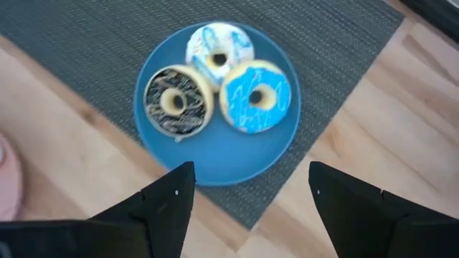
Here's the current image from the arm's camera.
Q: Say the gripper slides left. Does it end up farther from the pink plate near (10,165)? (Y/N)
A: N.
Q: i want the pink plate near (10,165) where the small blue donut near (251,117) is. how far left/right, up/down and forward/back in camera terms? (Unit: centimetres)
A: Right by 31 centimetres, up by 6 centimetres and back by 4 centimetres.
